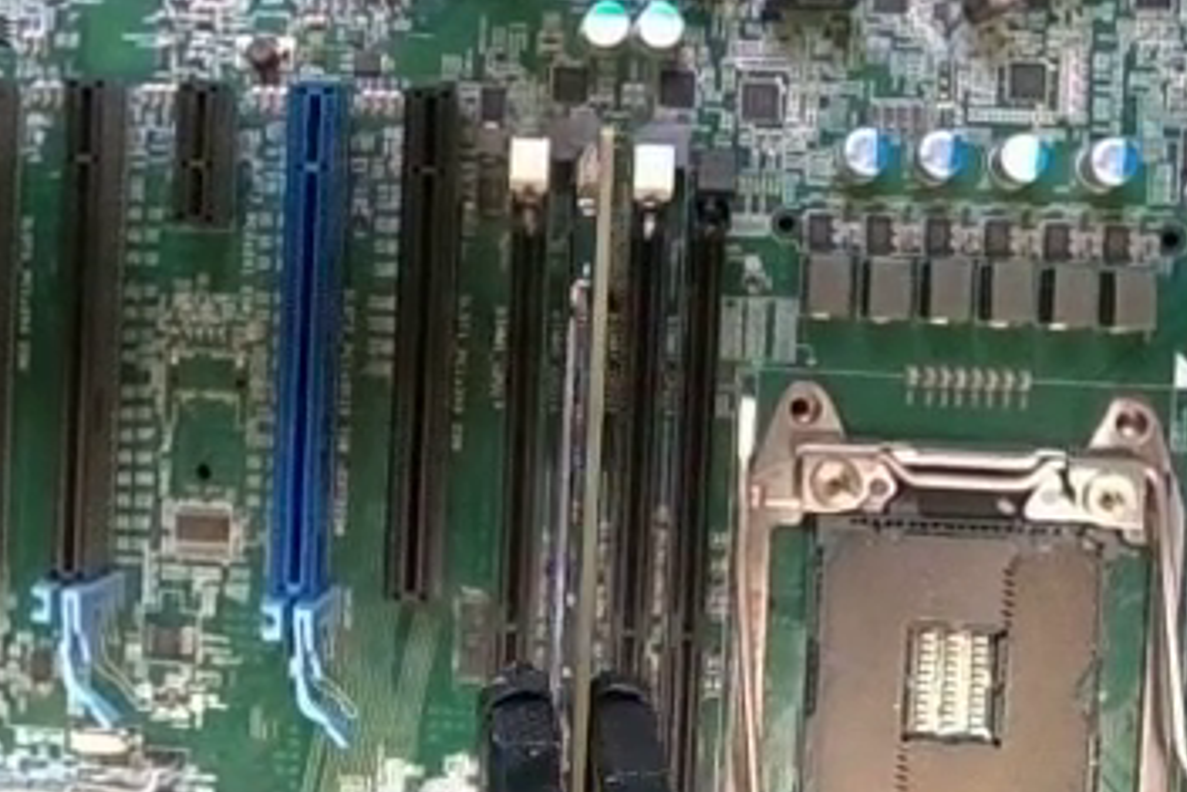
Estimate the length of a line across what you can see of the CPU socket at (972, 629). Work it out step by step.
True size ≈ 7.5 cm
Opposite edges: (738, 616), (1169, 640)
Size in the image = √((1169 − 738)² + (640 − 616)²) = 432 px
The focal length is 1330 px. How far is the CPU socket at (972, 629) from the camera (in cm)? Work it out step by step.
Depth = focal length × true size / size in the image = 1330 × 7.5 / 432 = 23.1 cm
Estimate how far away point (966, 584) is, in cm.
23.0
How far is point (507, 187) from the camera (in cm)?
23.7
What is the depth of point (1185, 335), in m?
0.229
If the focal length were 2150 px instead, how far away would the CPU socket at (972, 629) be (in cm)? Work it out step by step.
Depth = focal length × true size / size in the image = 2150 × 7.5 / 432 = 37.3 cm
